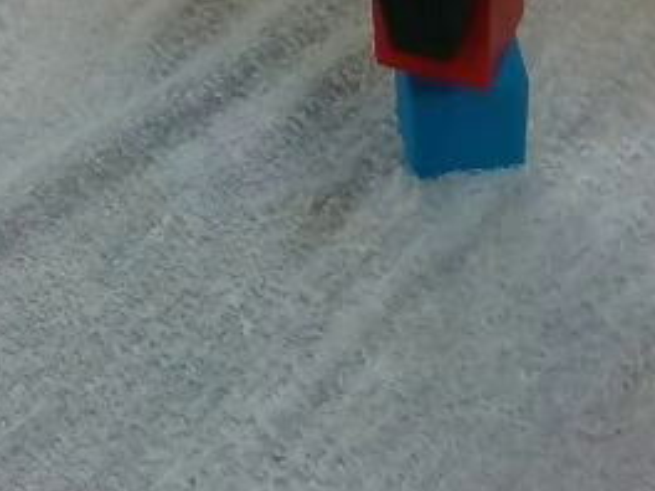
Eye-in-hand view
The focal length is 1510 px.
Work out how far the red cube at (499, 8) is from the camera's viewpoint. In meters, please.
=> 0.429 m
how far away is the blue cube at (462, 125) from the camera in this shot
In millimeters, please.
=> 461 mm
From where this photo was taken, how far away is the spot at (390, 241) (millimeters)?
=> 453 mm
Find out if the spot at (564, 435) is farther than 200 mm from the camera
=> yes
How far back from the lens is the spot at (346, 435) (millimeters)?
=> 407 mm
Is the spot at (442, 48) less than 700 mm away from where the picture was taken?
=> yes
